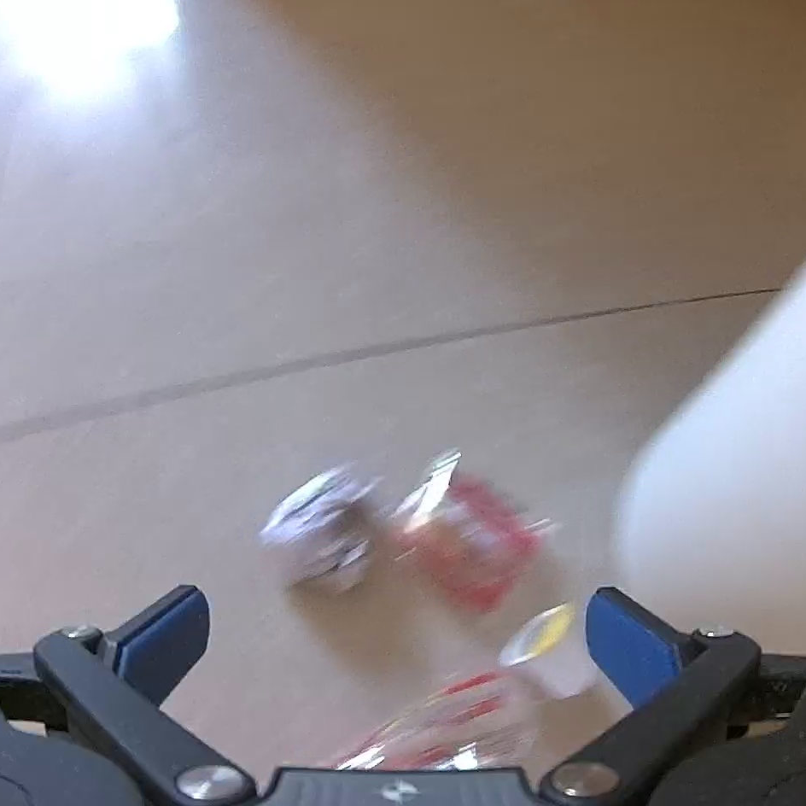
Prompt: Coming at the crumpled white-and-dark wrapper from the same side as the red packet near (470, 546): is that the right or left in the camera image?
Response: right

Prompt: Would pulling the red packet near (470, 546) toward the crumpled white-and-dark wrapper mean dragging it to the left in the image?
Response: yes

